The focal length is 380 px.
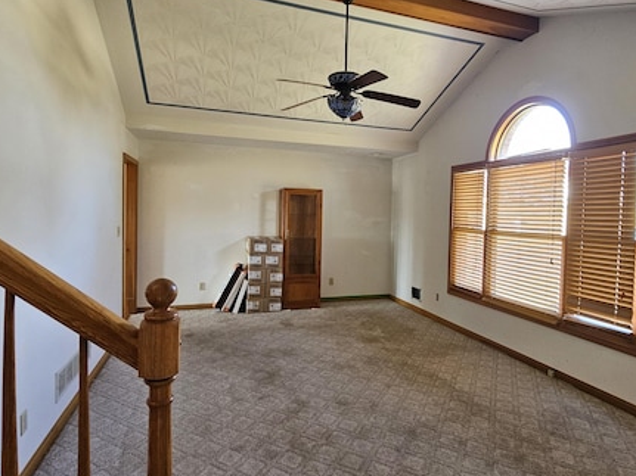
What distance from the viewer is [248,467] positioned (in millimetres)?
2264

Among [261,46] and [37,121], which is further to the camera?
[261,46]

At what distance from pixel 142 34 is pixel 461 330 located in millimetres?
4764

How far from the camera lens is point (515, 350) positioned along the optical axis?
3.87 meters

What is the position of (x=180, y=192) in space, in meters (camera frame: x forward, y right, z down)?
(5.82, -2.03, -0.70)

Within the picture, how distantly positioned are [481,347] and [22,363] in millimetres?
4059

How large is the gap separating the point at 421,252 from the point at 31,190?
15.6ft

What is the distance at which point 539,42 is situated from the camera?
11.4 feet

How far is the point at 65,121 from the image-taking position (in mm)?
2698

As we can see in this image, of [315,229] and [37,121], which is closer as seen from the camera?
[37,121]

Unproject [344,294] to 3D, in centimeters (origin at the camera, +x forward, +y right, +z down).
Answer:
(663, 50, 97)

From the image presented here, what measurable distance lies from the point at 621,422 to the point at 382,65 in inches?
152

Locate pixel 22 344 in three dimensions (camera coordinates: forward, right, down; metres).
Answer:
(2.15, -1.55, 0.56)

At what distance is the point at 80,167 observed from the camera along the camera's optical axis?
3.02 meters

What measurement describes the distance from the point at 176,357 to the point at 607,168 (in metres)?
3.50

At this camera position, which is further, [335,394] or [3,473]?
[335,394]

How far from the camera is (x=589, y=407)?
113 inches

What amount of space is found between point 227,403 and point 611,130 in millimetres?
3757

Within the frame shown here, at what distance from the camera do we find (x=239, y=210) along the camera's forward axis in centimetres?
606

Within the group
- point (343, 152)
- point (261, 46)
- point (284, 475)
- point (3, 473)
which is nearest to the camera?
point (3, 473)

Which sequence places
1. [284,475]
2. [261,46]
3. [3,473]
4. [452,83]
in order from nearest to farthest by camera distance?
[3,473], [284,475], [261,46], [452,83]

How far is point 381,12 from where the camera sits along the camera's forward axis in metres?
3.44

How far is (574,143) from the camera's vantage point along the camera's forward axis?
125 inches
